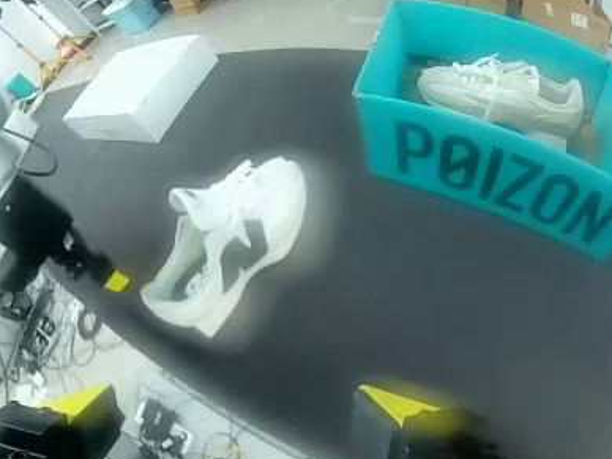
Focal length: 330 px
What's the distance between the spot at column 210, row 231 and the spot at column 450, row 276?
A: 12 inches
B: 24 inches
A
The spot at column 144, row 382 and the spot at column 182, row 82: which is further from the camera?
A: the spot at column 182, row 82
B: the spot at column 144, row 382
B
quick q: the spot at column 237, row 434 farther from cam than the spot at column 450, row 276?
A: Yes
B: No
A
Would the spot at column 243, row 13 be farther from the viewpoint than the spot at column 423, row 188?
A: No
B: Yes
B
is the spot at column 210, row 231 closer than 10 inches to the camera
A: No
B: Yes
A
